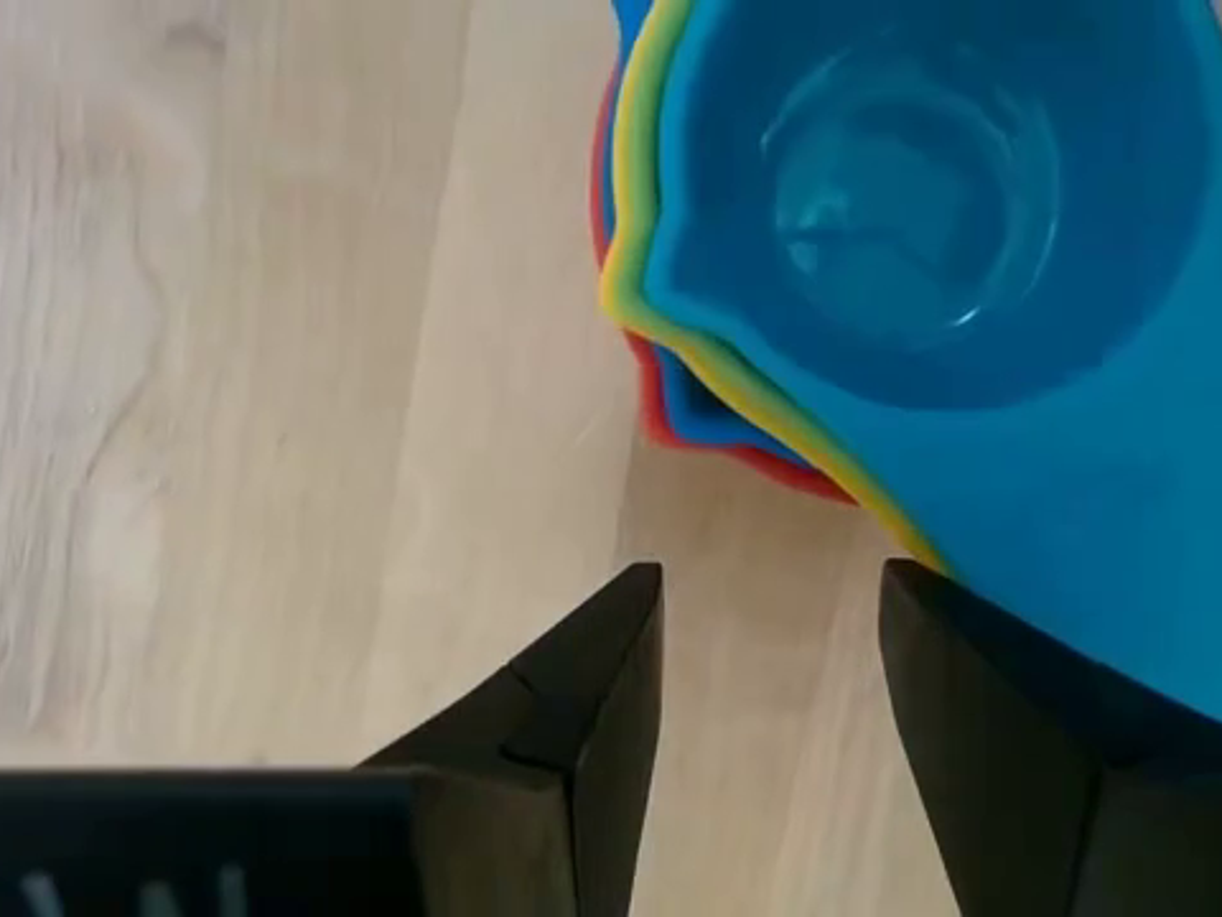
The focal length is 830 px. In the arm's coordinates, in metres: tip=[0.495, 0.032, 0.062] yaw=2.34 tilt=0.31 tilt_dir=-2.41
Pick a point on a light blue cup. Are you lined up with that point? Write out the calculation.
Light blue cup: at (945, 233)
Going straight down, the gripper lands at: (749, 548)
Gap right in the image ≈ 0.025 m
Gap up in the image ≈ 0.051 m
Image right, in the arm's axes = (cos(yaw), sin(yaw)) = (cos(2.34), sin(2.34)) = (-0.696, 0.718)
Image up, in the arm's axes = (-sin(yaw), cos(yaw)) = (-0.718, -0.696)
Move = gap right × image right + gap up × image up = 0.025 × (-0.696, 0.718) + 0.051 × (-0.718, -0.696) = (-0.054, -0.018) m
New position = tip + move = (0.495, 0.032) + (-0.054, -0.018) = (0.441, 0.014) m
Length of the move = √((-0.054)² + (-0.018)²) = 0.057 m
Lined up (within 0.02 m)? 0.057 ≥ 0.02, so no
